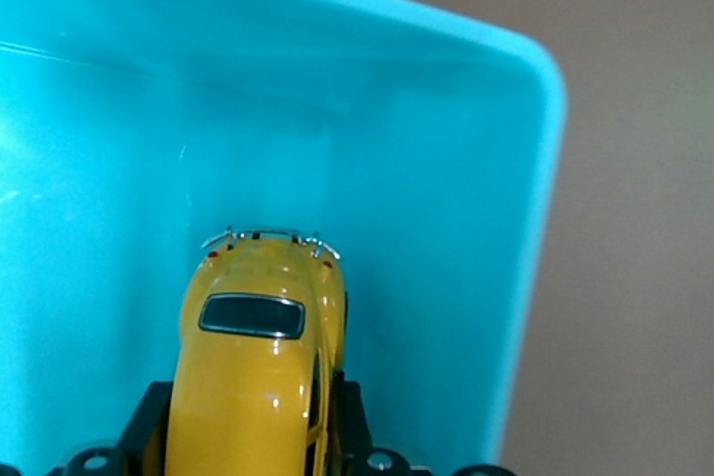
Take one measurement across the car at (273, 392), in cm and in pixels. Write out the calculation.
True span ~ 4.0 cm
Opposite edges: (173, 382), (330, 398)
Span in the image = sqrt((330 - 173)**2 + (398 - 382)**2) = 158 px
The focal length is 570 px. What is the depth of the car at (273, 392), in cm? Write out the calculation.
Distance from the camera = focal length * true span / span in the image = 570 * 4.0 / 158 = 14.4 cm
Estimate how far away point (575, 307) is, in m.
0.25
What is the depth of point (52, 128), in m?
0.17
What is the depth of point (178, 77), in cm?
18.1
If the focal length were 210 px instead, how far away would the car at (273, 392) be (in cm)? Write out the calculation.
Distance from the camera = focal length * true span / span in the image = 210 * 4.0 / 158 = 5.3 cm
